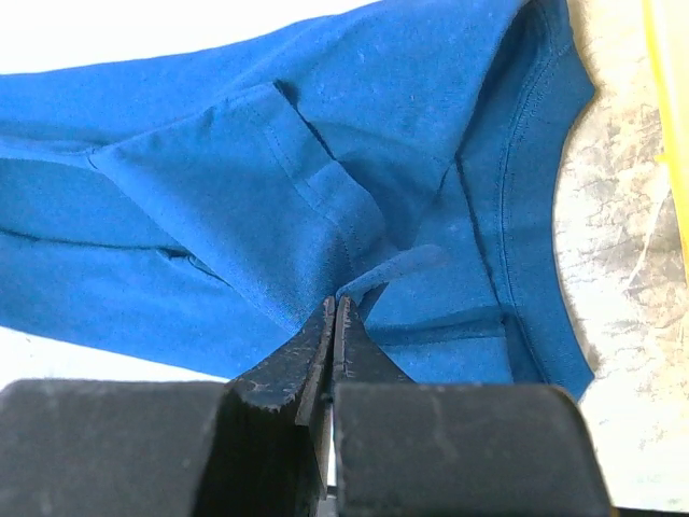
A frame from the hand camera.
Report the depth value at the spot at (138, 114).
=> 11.1 inches
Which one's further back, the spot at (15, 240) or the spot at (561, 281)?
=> The spot at (15, 240)
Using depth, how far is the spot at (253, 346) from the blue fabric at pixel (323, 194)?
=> 5.2 inches
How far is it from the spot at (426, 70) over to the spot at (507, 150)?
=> 2.1 inches
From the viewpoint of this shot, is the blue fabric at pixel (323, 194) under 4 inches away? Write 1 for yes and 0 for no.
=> 0
